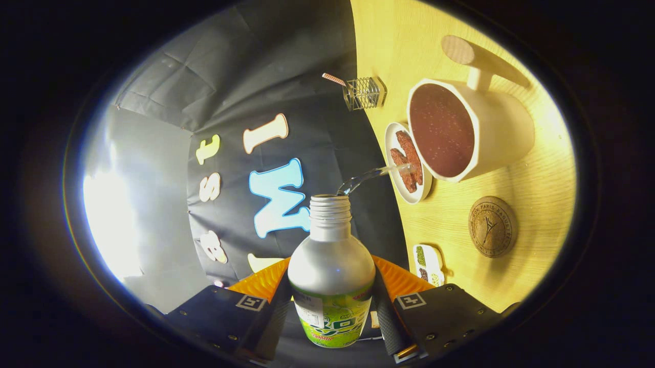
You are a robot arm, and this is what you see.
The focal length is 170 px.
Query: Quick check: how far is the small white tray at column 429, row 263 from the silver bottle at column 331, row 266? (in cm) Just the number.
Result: 30.5
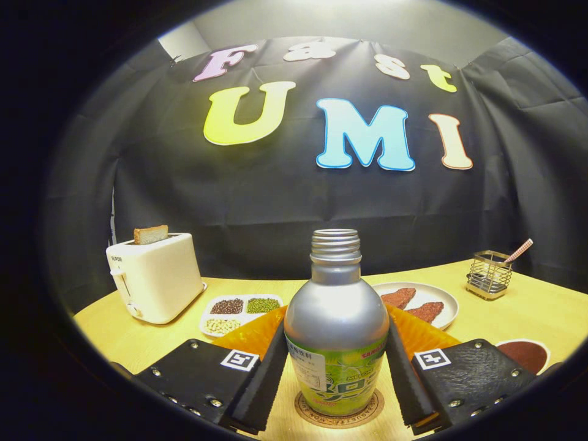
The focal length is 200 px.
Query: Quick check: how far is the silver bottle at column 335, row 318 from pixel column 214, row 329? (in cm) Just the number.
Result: 23.5
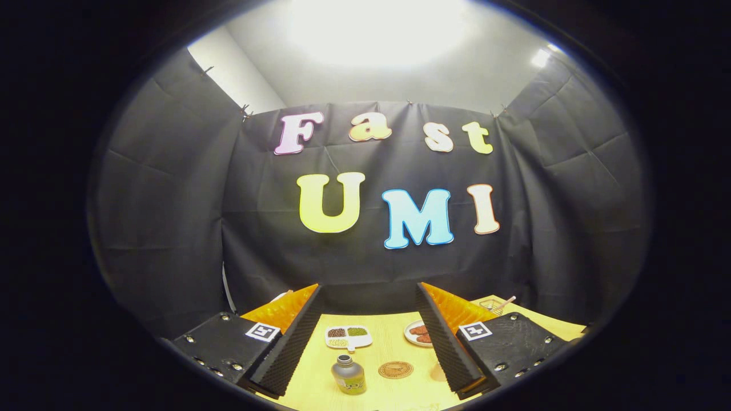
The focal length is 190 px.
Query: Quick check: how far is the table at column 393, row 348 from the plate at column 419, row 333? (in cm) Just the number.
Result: 10.4
